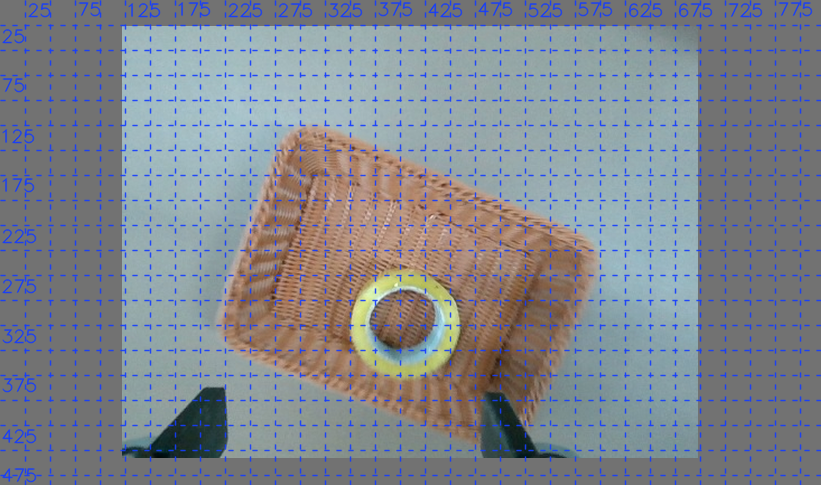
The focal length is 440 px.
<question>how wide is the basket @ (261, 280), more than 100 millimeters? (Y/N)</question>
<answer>Y</answer>
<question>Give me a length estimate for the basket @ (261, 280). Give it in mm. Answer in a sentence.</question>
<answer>I'd put the basket @ (261, 280) at 344 millimeters.</answer>
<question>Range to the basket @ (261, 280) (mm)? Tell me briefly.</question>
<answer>Around 472 millimeters.</answer>
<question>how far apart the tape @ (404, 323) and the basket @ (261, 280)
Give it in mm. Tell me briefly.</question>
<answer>170 millimeters</answer>
